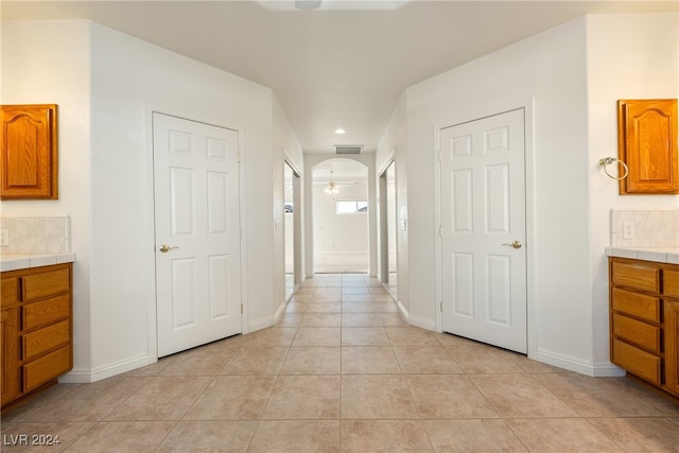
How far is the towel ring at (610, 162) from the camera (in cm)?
216.0
